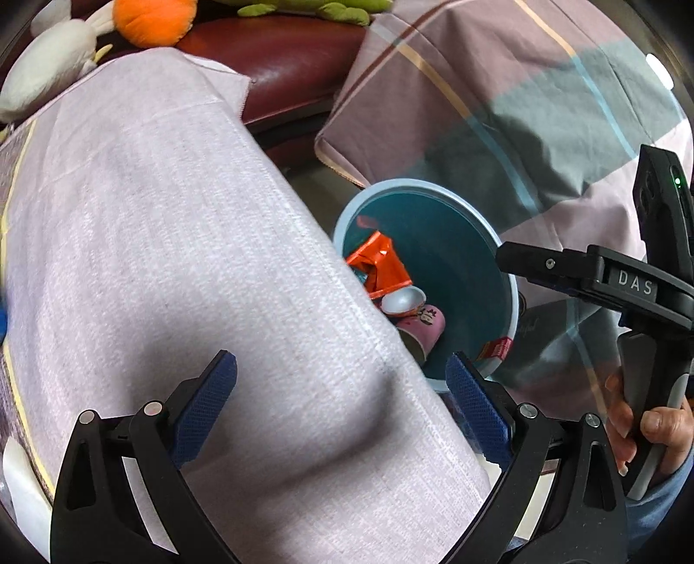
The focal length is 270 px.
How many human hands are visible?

Just one

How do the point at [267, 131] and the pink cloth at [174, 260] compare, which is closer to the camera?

pink cloth at [174, 260]

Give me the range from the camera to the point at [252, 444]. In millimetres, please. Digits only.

110

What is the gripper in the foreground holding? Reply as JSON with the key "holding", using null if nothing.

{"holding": null}

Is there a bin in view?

Yes, there is a blue bin with some items inside.

